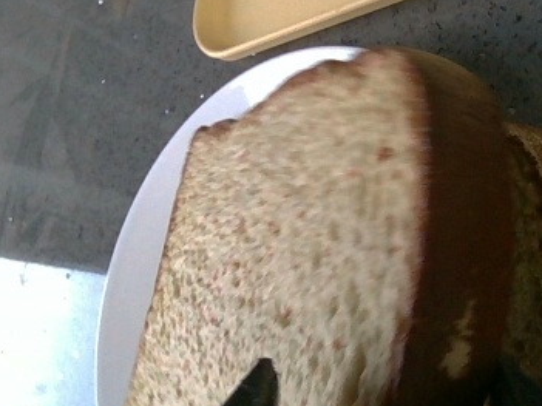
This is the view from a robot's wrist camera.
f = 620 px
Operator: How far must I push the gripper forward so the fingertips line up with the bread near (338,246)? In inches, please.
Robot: 1.2
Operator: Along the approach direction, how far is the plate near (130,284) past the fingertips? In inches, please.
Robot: 6.0
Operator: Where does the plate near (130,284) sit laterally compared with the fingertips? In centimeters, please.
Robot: 9.8 to the left
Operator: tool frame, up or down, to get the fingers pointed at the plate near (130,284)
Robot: down
